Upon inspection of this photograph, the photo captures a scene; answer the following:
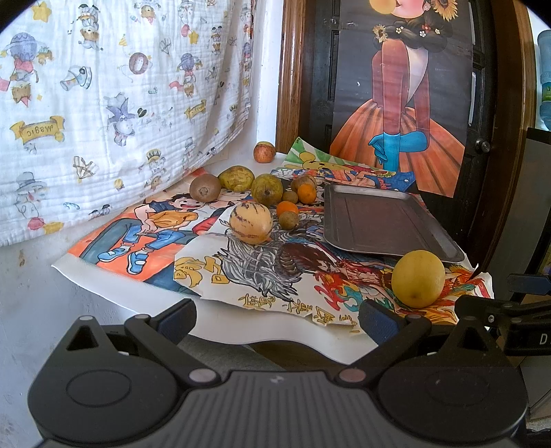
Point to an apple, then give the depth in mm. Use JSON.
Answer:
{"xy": [264, 152], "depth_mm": 733}

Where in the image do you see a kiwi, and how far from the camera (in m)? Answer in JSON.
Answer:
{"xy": [205, 188], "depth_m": 0.406}

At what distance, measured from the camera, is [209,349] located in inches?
7.30

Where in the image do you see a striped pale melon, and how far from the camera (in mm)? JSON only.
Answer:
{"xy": [250, 223], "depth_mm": 289}

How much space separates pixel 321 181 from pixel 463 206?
820 millimetres

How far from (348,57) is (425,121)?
1.327ft

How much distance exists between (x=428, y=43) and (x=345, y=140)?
59.5 cm

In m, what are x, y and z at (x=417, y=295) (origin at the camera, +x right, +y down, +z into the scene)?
(0.128, 0.052, 0.204)

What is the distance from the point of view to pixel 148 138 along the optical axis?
12.87 inches

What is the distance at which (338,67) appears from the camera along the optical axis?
83.3 centimetres

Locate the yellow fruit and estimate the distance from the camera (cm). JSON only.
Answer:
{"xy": [417, 278], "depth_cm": 20.6}

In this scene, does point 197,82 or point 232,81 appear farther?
point 232,81

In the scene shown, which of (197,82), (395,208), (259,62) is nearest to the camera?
(197,82)

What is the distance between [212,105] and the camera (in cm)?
46.8

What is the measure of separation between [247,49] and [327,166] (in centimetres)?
42.7

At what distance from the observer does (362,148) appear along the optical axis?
38.00 inches

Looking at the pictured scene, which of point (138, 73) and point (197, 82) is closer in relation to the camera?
point (138, 73)

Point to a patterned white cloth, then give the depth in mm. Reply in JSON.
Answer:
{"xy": [103, 90], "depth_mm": 223}

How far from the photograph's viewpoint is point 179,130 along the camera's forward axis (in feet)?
1.293

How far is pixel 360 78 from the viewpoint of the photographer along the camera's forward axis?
83.3cm

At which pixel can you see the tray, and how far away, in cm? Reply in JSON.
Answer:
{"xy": [386, 224], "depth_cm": 39.8}

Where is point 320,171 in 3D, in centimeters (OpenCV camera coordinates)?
(10.8, -17.1, 62.6)

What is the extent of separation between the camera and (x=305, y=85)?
0.888m
